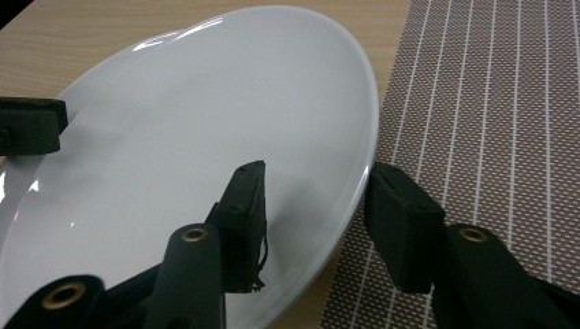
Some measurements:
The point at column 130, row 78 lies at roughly 20.8 centimetres from the camera.
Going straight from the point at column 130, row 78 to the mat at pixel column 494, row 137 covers 22.6 centimetres.
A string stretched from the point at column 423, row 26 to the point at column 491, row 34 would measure 3.9 centimetres.
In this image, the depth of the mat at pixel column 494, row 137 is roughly 14.3 centimetres.
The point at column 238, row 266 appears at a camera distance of 7.1 centimetres.
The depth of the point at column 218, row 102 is 18.4 centimetres.
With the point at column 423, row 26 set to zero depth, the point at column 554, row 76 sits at -4.2 centimetres.
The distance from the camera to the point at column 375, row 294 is 12.3 centimetres.
